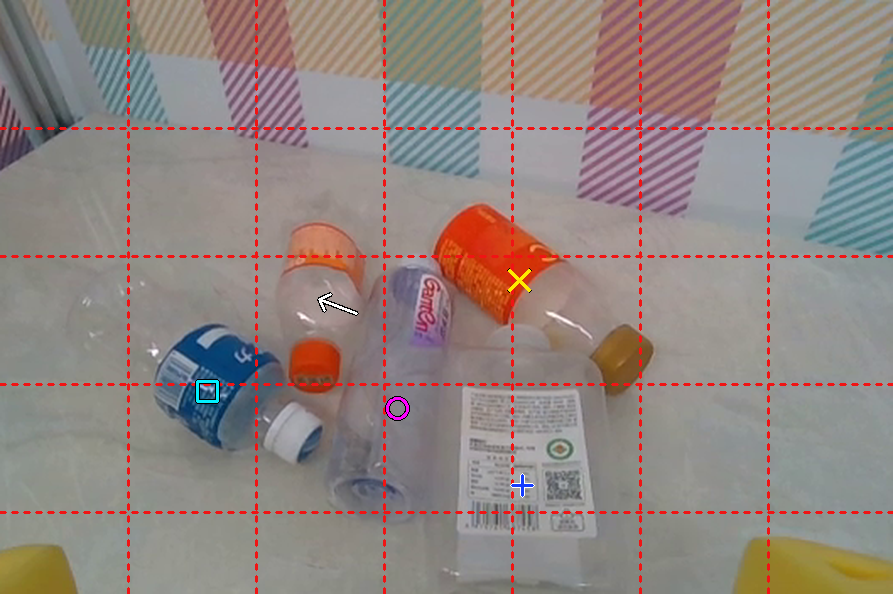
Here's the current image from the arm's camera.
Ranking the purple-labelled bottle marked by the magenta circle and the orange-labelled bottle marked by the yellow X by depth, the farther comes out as the orange-labelled bottle.
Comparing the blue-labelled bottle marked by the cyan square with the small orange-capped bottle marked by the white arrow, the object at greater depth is the small orange-capped bottle.
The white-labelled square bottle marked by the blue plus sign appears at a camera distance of 31 cm.
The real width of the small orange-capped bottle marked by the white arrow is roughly 5 cm.
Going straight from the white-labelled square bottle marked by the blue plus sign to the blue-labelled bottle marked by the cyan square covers 17 cm.
